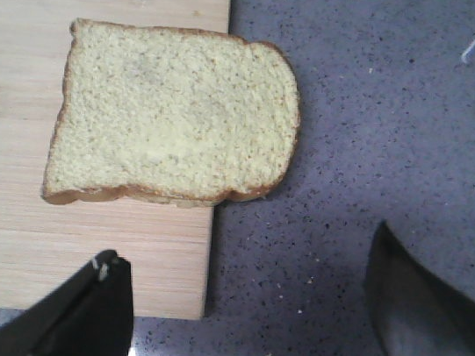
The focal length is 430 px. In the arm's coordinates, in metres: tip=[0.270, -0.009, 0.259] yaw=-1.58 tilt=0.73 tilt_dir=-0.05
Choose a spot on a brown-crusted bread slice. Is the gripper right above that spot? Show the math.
Brown-crusted bread slice: at (181, 117)
Going straight down, the gripper lands at: (240, 306)
Error right in the image ≈ -0.034 m
Error up in the image ≈ 0.106 m
Image right, in the arm's axes = (cos(yaw), sin(yaw)) = (cos(-1.58), sin(-1.58)) = (-0.009, -1.000)
Image up, in the arm's axes = (-sin(yaw), cos(yaw)) = (1.000, -0.009)
Move = error right × image right + error up × image up = -0.034 × (-0.009, -1.000) + 0.106 × (1.000, -0.009) = (0.106, 0.033) m
New position = tip + move = (0.270, -0.009) + (0.106, 0.033) = (0.376, 0.024) m
Length of the move = √(0.106² + 0.033²) = 0.111 m
Lined up (within 0.02 m)? 0.111 ≥ 0.02, so no
